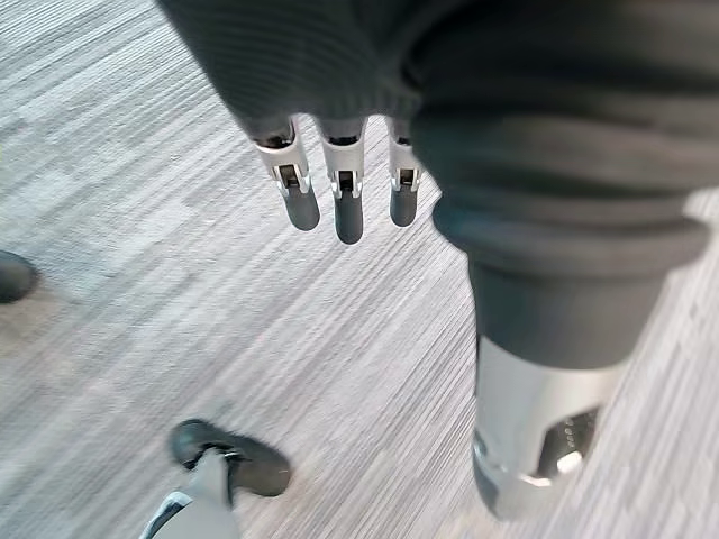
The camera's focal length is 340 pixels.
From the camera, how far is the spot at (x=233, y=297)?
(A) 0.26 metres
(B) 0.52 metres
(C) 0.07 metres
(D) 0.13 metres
B
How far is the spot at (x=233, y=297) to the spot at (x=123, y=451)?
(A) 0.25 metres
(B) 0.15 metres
A
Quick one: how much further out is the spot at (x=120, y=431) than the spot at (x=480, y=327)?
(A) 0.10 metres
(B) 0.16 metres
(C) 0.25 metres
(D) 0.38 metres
D
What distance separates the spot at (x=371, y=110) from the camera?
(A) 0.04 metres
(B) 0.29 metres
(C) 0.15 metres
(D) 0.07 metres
D
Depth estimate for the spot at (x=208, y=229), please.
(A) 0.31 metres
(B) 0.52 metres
B
